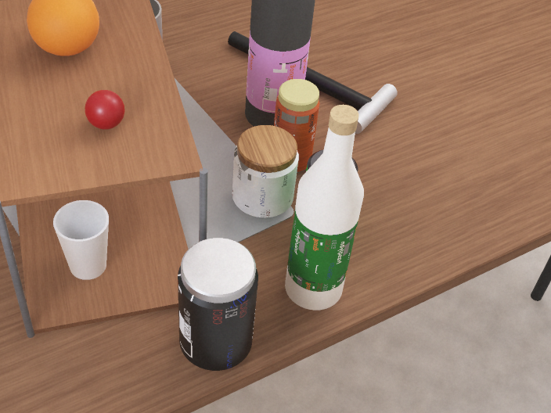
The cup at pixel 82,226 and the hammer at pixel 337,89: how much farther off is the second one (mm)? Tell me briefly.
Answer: Close to 275 mm.
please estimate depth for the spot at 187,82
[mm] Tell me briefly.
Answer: 1352 mm or so.
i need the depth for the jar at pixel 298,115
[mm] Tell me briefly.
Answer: 1140 mm, roughly.
